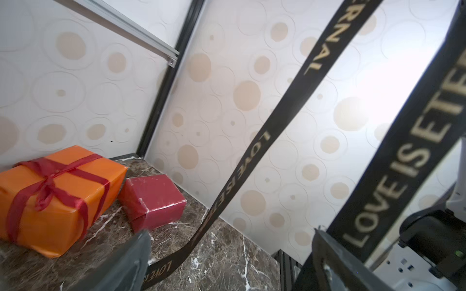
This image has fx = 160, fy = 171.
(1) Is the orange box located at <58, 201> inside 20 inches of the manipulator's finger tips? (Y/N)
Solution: Y
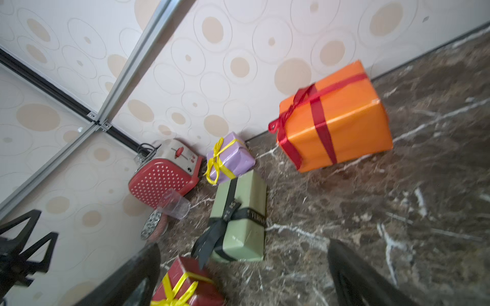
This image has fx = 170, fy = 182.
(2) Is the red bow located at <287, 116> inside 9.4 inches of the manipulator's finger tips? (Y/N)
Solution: N
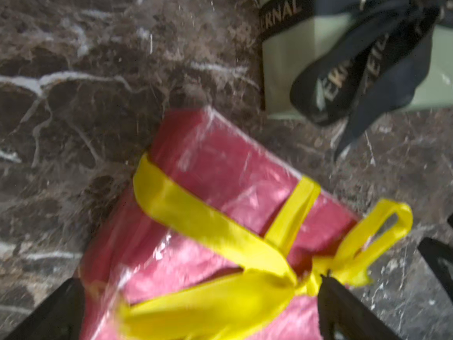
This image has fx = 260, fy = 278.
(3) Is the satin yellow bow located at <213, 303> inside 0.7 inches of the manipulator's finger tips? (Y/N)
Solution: N
